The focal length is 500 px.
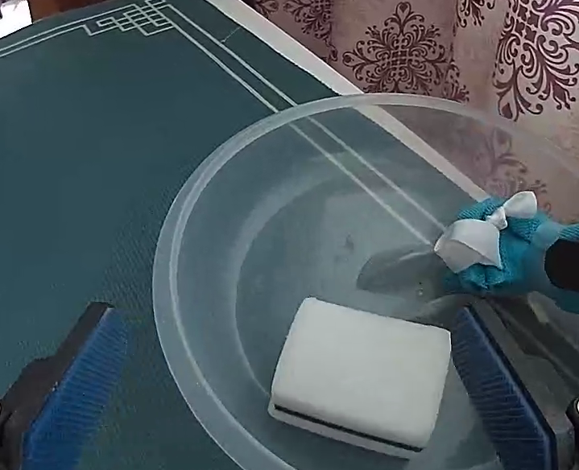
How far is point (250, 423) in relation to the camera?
0.507ft

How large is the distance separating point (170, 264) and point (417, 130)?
164 mm

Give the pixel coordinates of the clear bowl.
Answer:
(200, 380)

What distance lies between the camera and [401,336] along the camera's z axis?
180 millimetres

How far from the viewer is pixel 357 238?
0.247 meters

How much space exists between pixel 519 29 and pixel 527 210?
6.60 inches

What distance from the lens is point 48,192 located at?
0.261 m

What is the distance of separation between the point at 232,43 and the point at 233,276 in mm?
226

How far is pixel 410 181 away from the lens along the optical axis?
0.898 ft

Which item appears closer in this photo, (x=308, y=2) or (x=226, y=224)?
(x=226, y=224)

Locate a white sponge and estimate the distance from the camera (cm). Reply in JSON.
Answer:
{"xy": [360, 375], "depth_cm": 16.9}

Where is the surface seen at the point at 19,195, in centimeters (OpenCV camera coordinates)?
(-15.7, -1.9, 25.8)

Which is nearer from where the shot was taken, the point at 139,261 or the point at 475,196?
the point at 139,261

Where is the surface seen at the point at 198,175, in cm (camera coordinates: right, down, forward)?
(-4.2, -2.7, 22.6)

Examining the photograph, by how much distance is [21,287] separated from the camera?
0.218 metres

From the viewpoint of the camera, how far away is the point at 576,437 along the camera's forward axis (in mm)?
70

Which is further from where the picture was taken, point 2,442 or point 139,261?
point 139,261

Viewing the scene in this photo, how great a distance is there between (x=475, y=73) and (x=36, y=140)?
0.360 m

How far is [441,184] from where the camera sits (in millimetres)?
273
